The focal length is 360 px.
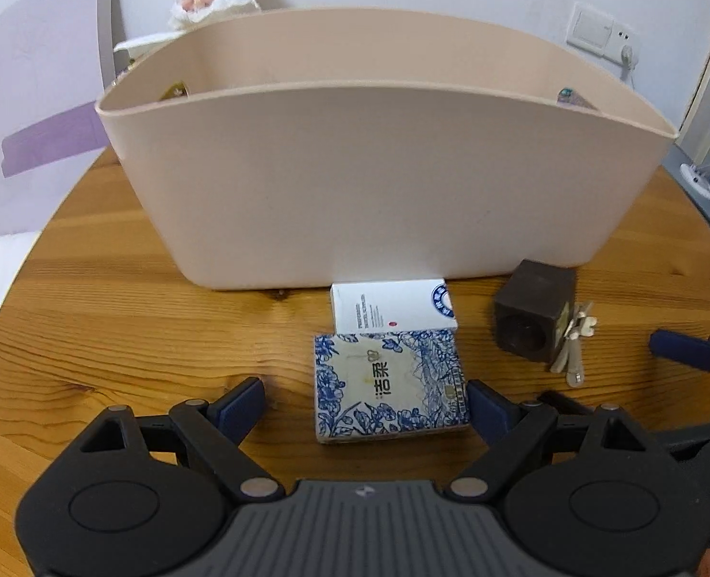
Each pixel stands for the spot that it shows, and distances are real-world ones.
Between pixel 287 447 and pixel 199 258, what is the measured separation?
9.7 cm

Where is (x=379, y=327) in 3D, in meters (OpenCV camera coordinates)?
(0.012, 0.018, 0.166)

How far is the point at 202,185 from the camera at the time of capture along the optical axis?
122 mm

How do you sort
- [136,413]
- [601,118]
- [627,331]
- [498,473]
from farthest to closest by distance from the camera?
[627,331], [136,413], [601,118], [498,473]

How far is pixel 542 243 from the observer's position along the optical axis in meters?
0.172

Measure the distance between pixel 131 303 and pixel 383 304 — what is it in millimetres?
151

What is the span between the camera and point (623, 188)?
5.49 inches

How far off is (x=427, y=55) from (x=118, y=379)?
1.068 ft

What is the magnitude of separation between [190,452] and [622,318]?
24.7 centimetres

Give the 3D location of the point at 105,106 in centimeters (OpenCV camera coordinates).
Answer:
(-10.5, -7.7, 10.8)

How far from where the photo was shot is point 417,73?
267 mm

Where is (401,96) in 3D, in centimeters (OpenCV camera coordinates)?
(1.4, -5.9, 9.8)

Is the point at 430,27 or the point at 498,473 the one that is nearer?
the point at 498,473

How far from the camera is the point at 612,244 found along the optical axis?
232mm

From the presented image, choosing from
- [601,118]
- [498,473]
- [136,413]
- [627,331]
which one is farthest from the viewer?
[627,331]

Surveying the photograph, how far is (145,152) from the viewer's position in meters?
0.107

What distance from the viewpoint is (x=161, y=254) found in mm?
213

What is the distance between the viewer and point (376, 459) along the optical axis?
142 millimetres

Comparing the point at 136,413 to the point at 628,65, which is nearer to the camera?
the point at 136,413

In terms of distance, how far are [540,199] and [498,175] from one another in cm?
3.0

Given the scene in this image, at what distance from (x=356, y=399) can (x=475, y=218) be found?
3.62 inches

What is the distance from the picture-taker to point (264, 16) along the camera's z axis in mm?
213

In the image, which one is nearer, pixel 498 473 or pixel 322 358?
pixel 498 473
